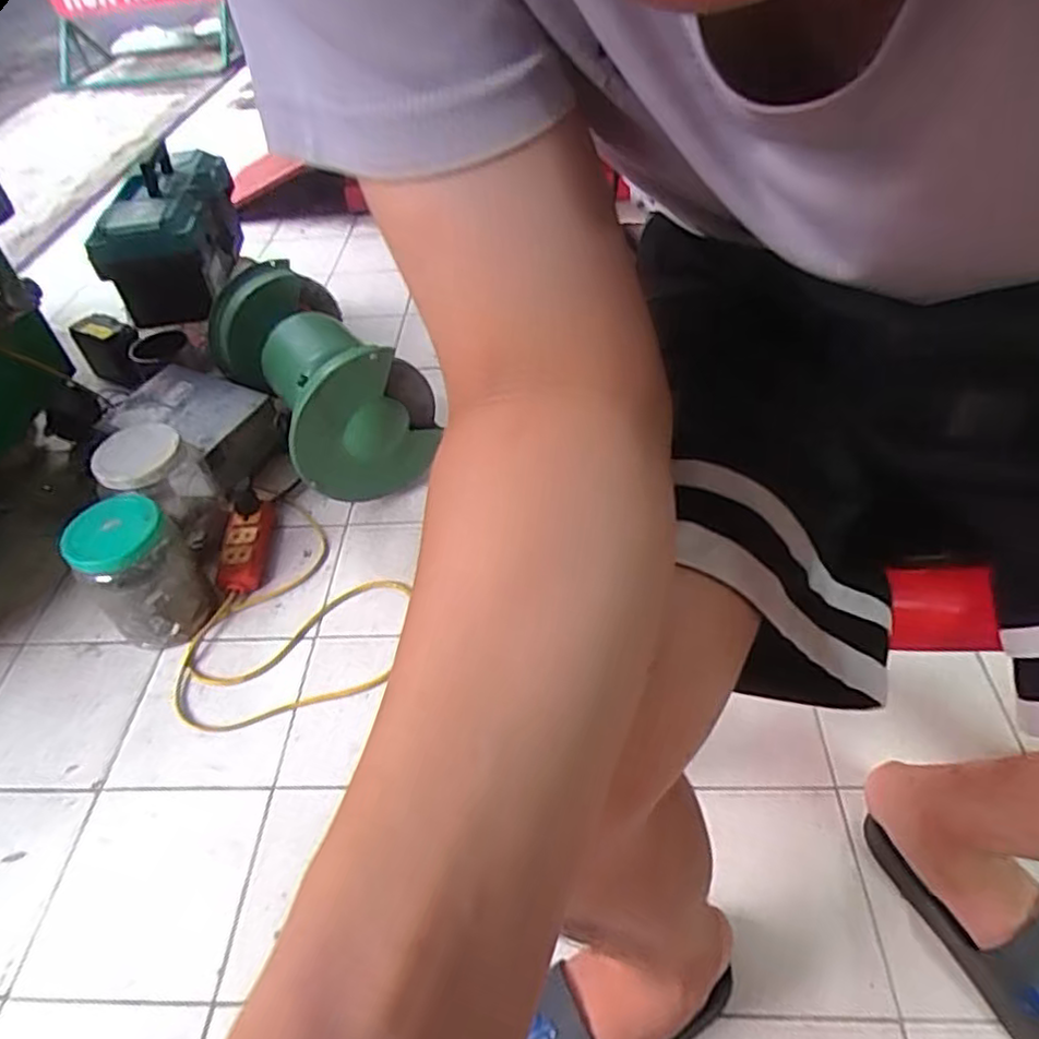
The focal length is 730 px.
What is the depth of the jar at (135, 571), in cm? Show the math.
Edge pixels: (88, 507), (189, 638)
Physical size ≈ 20.6 cm
Apparent size = √((189 - 88)² + (638 - 507)²) = 165 px
Distance = focal length × physical size / apparent size = 730 × 20.6 / 165 = 91.1 cm
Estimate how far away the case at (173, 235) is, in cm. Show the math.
Edge pixels: (162, 142), (162, 327)
Physical size ≈ 30.1 cm
Apparent size = 327 - 142 = 185 px
Distance = focal length × physical size / apparent size = 730 × 30.1 / 185 = 118.8 cm
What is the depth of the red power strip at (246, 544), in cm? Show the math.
Edge pixels: (253, 493), (232, 596)
Physical size ≈ 14.7 cm
Apparent size = √((253 - 232)² + (596 - 493)²) = 105 px
Distance = focal length × physical size / apparent size = 730 × 14.7 / 105 = 102.2 cm
